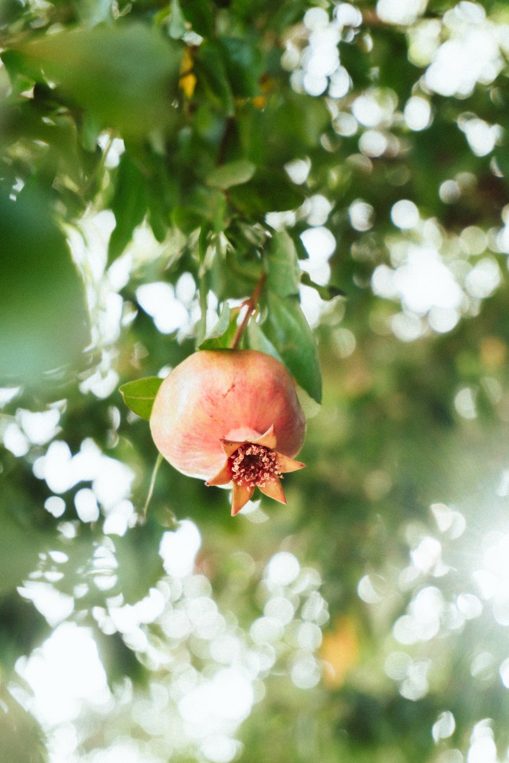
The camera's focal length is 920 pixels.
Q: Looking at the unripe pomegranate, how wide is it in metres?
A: Approx. 0.073 m
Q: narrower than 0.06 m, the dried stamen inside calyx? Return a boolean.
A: True
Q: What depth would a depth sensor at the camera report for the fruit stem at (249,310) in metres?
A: Approx. 0.477 m
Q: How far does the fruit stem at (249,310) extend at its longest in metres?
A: Approx. 0.043 m
